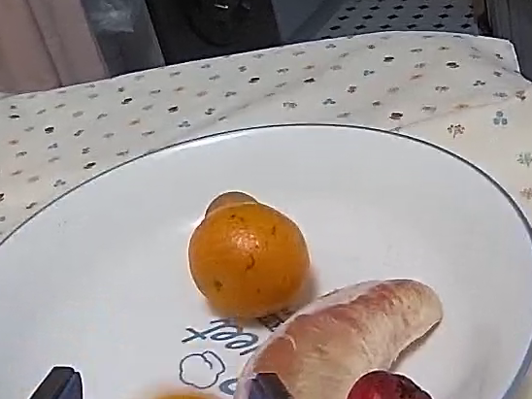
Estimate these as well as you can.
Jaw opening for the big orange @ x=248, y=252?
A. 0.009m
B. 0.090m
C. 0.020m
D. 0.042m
D.
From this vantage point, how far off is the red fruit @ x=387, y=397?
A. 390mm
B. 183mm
B.
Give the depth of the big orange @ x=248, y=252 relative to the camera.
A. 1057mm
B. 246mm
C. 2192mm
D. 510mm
B.
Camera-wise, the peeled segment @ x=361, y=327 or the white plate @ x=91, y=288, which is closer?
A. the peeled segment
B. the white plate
A.
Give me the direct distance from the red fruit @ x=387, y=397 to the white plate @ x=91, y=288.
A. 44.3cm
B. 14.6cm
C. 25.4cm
B.
